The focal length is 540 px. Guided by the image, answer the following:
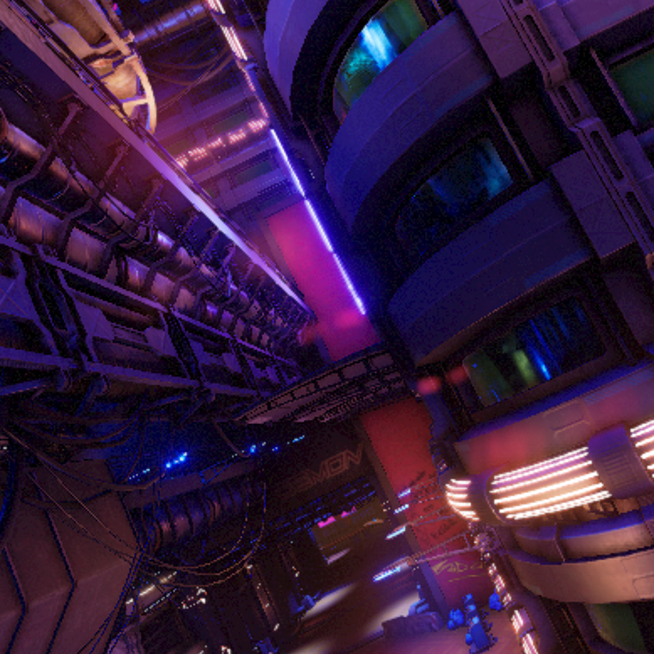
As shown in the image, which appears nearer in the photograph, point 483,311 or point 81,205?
point 483,311

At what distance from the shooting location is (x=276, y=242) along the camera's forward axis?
110 feet

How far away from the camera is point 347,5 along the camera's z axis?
963 centimetres

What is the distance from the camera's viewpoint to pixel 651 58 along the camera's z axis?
8.35m

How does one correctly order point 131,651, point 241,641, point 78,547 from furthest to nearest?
point 241,641 → point 131,651 → point 78,547

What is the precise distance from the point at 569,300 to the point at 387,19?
5.81 m

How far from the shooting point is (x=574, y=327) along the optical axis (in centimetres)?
803

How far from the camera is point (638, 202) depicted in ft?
23.1

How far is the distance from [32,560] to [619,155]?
1292 cm

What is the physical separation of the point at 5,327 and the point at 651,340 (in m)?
9.95

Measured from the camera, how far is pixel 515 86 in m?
7.98

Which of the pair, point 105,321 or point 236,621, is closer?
point 105,321

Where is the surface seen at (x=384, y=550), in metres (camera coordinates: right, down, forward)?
(6.25, 23.73, 55.42)

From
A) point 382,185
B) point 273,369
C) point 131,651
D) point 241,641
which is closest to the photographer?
point 382,185

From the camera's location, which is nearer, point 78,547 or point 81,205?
point 81,205

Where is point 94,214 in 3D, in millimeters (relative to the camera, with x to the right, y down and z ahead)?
(-4768, -2331, 12208)

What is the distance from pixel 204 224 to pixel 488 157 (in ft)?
31.9

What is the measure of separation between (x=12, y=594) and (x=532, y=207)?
1145 cm

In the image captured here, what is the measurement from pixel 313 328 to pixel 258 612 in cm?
2338

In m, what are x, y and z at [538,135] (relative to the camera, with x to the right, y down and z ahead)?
(3.28, -2.93, 8.06)

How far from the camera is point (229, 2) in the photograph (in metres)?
12.9

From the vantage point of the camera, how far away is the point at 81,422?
1063 cm

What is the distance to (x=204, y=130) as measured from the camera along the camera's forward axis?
147 ft
